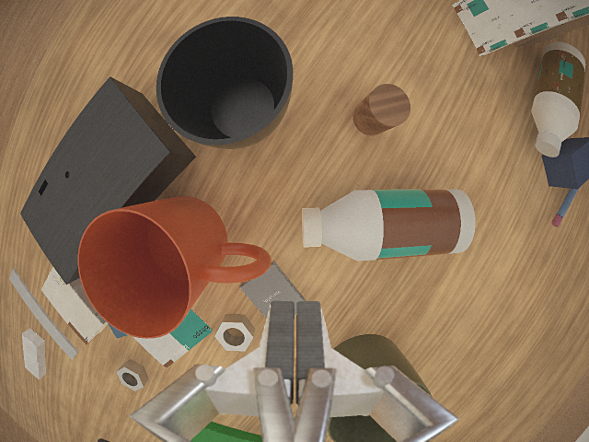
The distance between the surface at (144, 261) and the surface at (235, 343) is 4.5 in.
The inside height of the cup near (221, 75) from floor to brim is 3.2 in.
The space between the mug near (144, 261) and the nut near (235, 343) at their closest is 1.6 in.
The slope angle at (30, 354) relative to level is 0 degrees.
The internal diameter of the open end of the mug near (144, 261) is 3.1 in.
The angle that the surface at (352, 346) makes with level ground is 85 degrees.
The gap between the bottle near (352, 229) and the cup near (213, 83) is 2.3 in.
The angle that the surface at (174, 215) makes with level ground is 90 degrees.
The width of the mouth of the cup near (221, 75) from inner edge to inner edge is 3.0 in.
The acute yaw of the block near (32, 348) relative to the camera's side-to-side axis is 63 degrees.
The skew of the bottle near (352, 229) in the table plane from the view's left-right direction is 2 degrees.
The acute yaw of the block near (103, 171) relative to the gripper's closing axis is 42 degrees.
